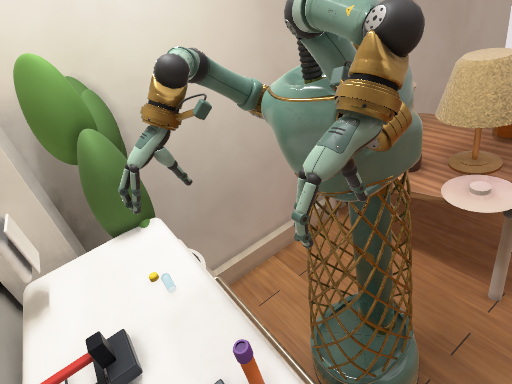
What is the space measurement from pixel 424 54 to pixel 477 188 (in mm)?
1460

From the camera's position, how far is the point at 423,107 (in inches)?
97.38

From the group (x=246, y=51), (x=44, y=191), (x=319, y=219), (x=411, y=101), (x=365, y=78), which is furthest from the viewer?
(x=246, y=51)

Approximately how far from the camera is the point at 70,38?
3.712 feet

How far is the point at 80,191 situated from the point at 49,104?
475 mm

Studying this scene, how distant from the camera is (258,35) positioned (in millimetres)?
1523

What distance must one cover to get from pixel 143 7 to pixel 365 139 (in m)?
1.235

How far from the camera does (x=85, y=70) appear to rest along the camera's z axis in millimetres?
1186

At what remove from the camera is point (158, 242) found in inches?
35.69

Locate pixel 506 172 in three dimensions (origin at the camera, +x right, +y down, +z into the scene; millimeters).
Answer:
(1020, -79, 1314)

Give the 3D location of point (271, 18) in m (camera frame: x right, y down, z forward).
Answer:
(0.074, -0.824, 1.533)

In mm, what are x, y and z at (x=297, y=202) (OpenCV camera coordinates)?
(45, 12, 354)

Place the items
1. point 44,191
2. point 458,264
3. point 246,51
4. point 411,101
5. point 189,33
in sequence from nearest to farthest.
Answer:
point 411,101, point 44,191, point 189,33, point 246,51, point 458,264

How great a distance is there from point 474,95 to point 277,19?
0.922 meters

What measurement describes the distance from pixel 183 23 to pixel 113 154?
719 millimetres

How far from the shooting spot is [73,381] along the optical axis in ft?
1.958

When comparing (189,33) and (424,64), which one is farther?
(424,64)

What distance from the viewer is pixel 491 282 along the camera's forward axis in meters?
1.397

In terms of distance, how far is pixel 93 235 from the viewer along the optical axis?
139.4cm

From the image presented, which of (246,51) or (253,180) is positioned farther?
(253,180)

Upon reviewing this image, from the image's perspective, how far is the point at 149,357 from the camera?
23.68 inches

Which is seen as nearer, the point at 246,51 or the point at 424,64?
the point at 246,51

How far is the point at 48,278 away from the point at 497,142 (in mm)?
1872
